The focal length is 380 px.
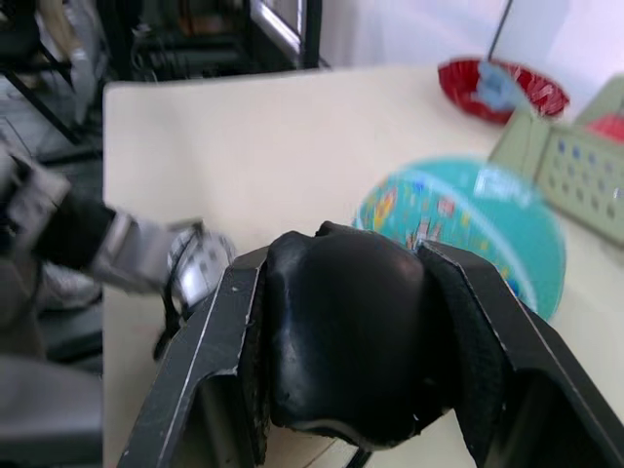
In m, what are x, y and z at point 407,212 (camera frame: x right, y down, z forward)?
(0.066, -0.011, 0.267)

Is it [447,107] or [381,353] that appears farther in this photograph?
[447,107]

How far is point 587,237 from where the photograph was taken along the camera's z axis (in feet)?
1.491

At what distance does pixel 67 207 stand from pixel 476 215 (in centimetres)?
28.7

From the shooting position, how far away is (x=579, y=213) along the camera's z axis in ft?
1.465

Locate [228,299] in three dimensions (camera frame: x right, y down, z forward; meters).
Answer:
(-0.015, 0.013, 0.069)

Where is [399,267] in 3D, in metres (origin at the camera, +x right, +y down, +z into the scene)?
(0.018, 0.008, 0.078)

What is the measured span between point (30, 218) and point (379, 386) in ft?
0.937

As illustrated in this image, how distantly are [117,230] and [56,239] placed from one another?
0.041 metres

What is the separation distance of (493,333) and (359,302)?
2.3 cm

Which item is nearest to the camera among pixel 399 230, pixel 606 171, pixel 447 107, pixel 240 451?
pixel 240 451

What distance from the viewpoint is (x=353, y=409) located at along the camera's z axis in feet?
0.213

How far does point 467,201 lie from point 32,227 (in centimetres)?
29.9

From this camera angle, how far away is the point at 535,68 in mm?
796

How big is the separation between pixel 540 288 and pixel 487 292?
8.82 inches

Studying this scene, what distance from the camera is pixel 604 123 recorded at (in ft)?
1.764

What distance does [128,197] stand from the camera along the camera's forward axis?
1.575 feet

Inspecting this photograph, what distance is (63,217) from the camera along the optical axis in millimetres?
273

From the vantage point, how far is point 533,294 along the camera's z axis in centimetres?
24.7

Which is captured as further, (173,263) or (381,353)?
(173,263)

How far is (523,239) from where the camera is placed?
0.807 ft

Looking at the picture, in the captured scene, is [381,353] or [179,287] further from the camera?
[179,287]

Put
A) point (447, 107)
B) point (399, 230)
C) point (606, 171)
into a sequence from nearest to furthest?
point (399, 230) < point (606, 171) < point (447, 107)
